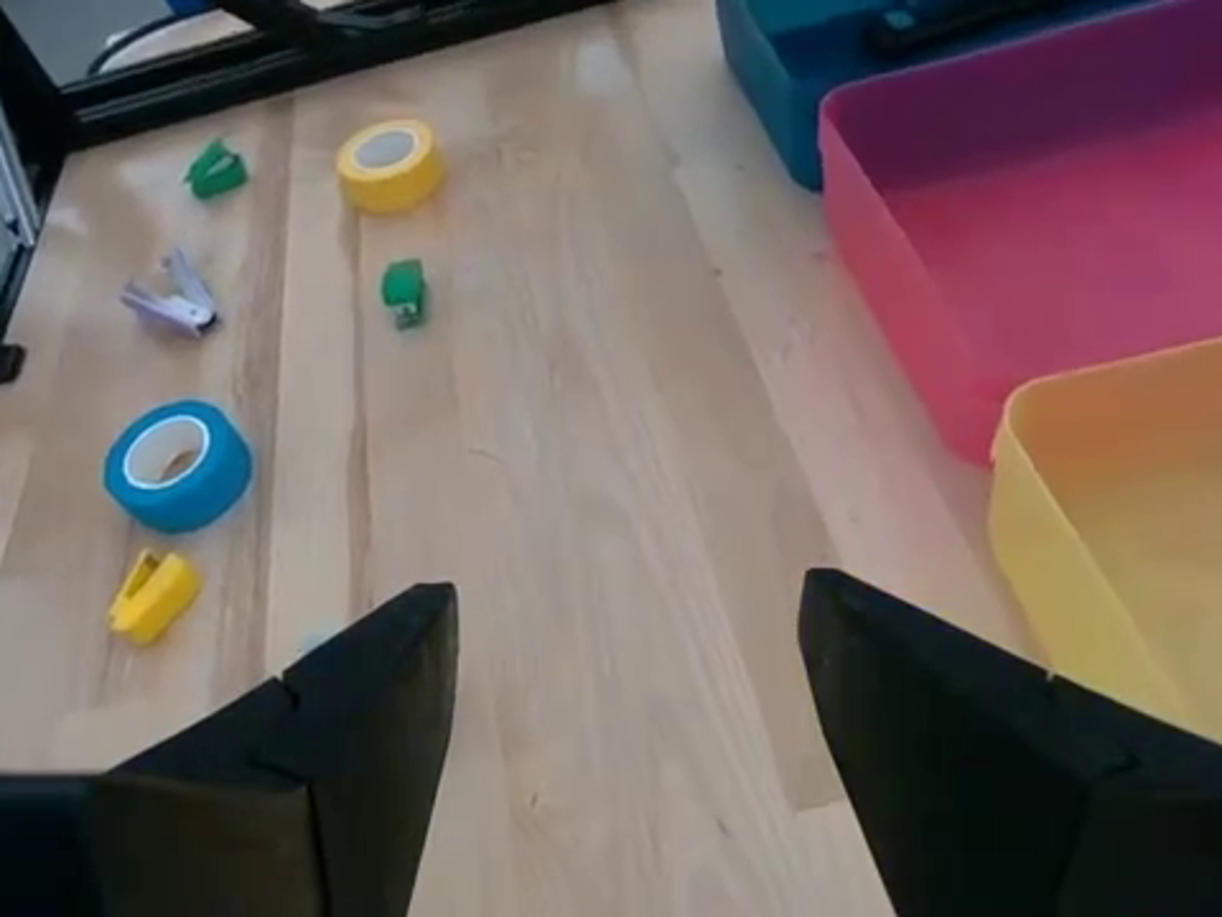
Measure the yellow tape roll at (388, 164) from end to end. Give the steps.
Actual span ≈ 6.1 cm
Edge pixels: (341, 183), (437, 151)
Span in pixels = √((437 − 341)² + (183 − 151)²) = 101 px
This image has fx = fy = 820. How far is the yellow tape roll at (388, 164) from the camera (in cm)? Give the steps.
Distance from the camera = focal length × actual span ÷ span in pixels = 820 × 6.1 ÷ 101 = 49.5 cm
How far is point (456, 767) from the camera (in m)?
0.294
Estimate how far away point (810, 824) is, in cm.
26.2
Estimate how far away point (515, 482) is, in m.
0.363
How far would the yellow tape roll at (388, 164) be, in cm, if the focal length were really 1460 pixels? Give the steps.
Distance from the camera = focal length × actual span ÷ span in pixels = 1460 × 6.1 ÷ 101 = 88.2 cm
